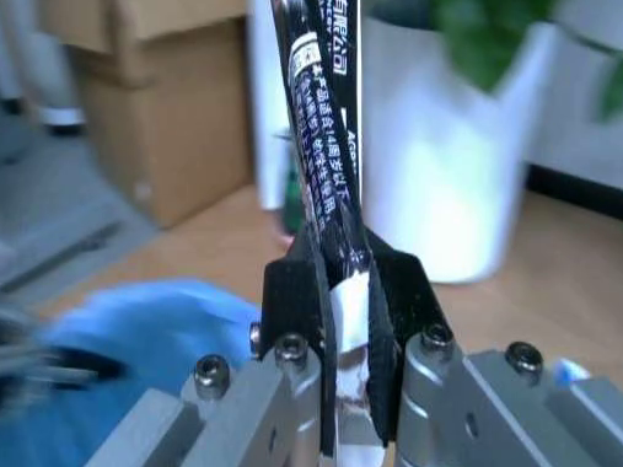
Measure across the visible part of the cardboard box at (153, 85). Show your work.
Physical size ≈ 47.8 cm
Edges: (78, 88), (245, 82)
Size in the image = √((245 - 78)² + (88 - 82)²) = 167 px
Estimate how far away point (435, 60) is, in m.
0.698
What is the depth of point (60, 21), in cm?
100.6
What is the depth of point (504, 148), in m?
0.777
